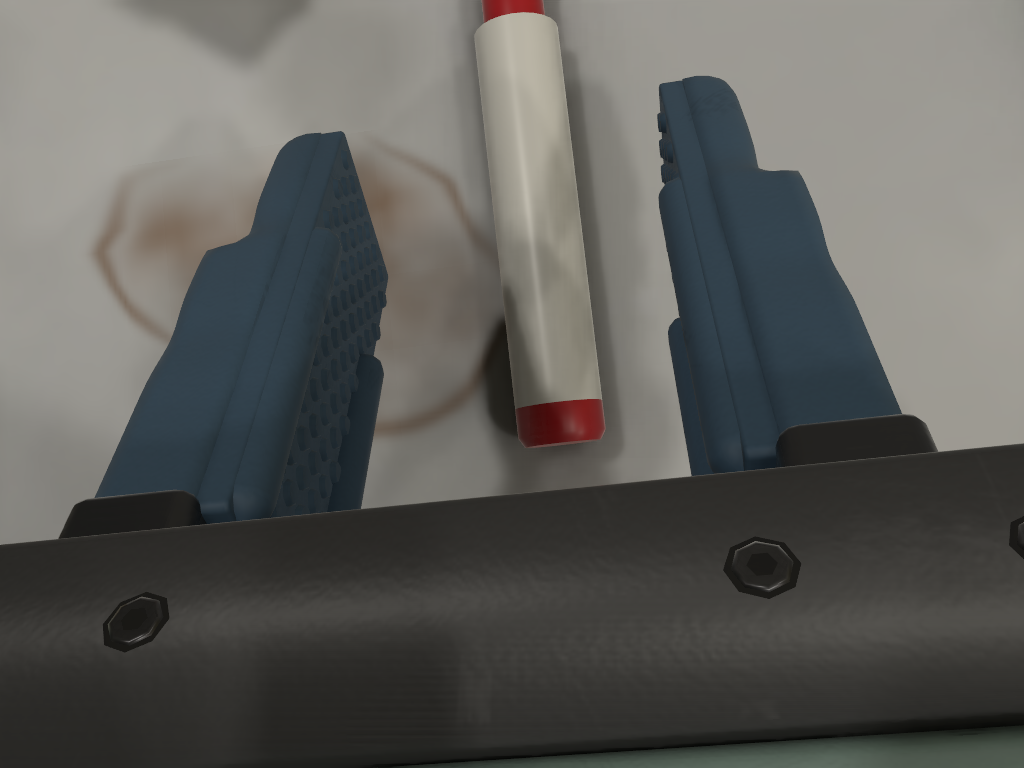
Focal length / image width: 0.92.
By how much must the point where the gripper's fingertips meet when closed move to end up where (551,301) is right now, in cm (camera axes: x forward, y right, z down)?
(3.9, 0.8, 1.5)

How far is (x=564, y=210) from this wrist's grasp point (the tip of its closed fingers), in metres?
0.044

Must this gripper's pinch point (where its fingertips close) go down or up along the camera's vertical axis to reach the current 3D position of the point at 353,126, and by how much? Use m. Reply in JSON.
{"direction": "up", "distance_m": 0.027}

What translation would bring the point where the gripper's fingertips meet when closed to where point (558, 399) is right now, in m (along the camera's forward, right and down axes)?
(0.037, 0.009, 0.034)

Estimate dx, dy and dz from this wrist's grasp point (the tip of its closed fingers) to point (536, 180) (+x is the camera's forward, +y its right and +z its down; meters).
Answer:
(0.041, 0.005, -0.010)

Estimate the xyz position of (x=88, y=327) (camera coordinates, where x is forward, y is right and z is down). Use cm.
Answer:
(21.7, -9.7, -1.3)

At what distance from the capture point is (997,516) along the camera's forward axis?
6.2 centimetres

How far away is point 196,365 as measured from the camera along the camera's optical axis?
104mm

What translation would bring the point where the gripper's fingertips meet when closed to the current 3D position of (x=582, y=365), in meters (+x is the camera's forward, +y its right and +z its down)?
(0.039, 0.014, 0.027)

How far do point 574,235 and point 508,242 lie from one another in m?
0.014

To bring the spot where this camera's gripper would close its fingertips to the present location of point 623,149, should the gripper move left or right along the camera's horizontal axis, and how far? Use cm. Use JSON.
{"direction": "right", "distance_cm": 2.4}

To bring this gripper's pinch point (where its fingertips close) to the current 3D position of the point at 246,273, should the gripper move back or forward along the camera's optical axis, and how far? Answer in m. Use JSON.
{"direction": "back", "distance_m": 0.034}

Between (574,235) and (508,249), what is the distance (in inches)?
0.54

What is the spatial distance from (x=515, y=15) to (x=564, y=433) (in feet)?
0.283

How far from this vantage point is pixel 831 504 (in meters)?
0.064

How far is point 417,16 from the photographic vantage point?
21.6cm

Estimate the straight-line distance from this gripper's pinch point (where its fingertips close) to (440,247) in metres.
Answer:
0.061

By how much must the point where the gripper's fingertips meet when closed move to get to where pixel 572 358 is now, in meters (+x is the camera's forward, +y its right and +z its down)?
(0.038, 0.012, 0.026)

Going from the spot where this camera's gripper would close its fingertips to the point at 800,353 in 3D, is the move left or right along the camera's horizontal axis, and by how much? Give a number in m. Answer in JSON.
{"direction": "right", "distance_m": 0.027}

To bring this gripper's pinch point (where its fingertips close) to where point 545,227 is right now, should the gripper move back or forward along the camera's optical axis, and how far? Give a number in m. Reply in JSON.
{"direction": "forward", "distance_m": 0.040}
